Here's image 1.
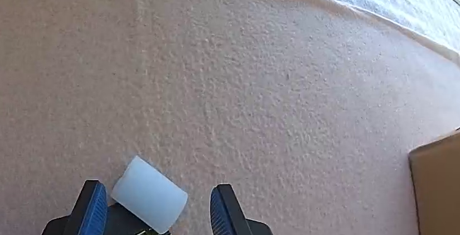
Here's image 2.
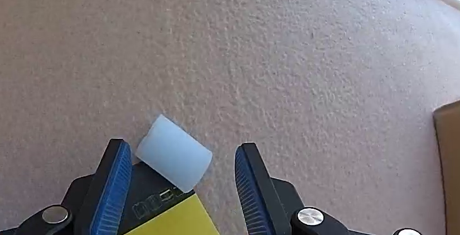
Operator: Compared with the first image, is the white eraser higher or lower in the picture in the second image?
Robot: higher
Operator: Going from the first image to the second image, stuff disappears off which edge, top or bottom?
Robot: top
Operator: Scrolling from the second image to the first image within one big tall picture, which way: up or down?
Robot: up
